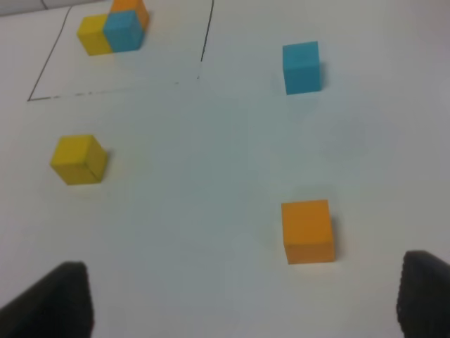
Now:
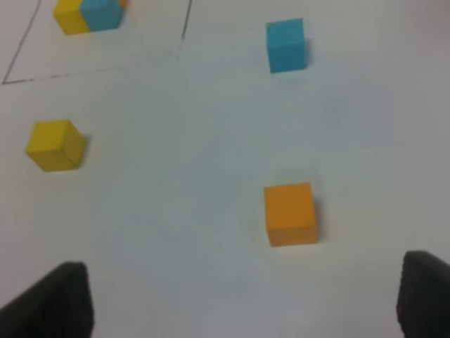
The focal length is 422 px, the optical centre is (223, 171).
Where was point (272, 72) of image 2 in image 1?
[288, 94]
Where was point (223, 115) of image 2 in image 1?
[241, 133]
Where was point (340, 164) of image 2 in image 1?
[356, 183]
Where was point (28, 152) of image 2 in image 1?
[52, 165]
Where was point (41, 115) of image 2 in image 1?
[65, 130]
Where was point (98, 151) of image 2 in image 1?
[119, 166]
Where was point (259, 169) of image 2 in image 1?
[276, 186]
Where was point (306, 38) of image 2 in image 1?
[322, 61]
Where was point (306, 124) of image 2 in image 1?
[323, 143]
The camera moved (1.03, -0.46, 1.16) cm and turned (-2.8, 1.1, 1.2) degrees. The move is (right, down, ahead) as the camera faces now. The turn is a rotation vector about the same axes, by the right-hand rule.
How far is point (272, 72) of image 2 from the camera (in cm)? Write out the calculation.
Match in image 1: (288, 94)
Lens distortion: small
Without the rotation = (288, 94) rotated by (2.8, -1.1, -1.2) degrees = (278, 71)
Shift in x = 278 - 272 = 6 px, too small to triangulate
Depth by eye: about 48.5 cm
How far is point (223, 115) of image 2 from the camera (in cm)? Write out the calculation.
Match in image 1: (241, 133)
Lens distortion: small
Without the rotation = (241, 133) rotated by (2.8, -1.1, -1.2) degrees = (232, 112)
Shift in x = 232 - 223 = 9 px, too small to triangulate
Depth by eye: about 46.8 cm
